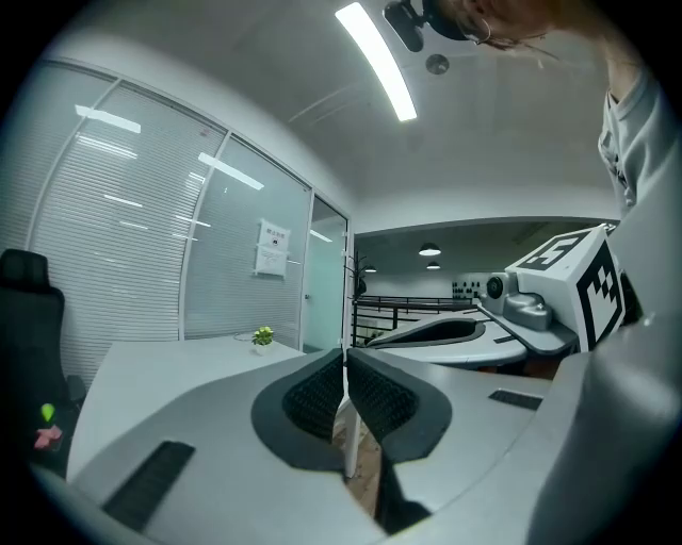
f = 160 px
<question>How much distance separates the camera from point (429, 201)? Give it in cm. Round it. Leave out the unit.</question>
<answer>212</answer>
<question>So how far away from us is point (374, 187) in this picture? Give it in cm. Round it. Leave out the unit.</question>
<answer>265</answer>
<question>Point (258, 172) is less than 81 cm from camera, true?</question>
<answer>No.</answer>
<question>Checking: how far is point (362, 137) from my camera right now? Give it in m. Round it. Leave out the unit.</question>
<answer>2.11</answer>
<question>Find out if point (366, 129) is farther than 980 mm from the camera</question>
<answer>Yes.</answer>
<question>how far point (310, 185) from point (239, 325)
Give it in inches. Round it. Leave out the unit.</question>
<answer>64</answer>
